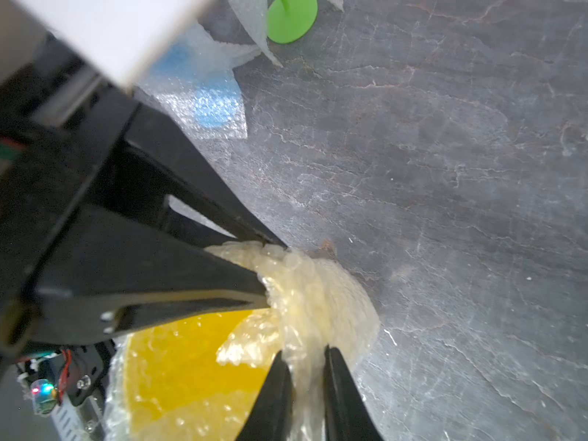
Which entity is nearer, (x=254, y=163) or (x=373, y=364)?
(x=373, y=364)

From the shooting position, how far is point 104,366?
330 millimetres

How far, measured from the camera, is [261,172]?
11.97 inches

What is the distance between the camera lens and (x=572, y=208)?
192 mm

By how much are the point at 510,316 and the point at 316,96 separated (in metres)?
0.281

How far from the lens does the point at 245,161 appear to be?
0.315 m

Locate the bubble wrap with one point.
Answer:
(317, 290)

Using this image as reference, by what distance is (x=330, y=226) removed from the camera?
263 mm

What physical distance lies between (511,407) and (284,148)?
0.308m

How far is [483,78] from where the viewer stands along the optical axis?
23.1 cm

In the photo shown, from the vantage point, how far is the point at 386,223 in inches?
9.55

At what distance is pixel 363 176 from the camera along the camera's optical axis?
0.258 m

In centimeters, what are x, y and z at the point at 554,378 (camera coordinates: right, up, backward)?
(20.3, -11.5, -18.0)

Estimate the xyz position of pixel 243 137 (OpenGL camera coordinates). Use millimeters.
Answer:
(-64, 100, -322)

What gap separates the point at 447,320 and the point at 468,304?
2.2cm

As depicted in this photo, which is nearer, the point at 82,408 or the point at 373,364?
the point at 373,364

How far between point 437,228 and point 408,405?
0.493 ft
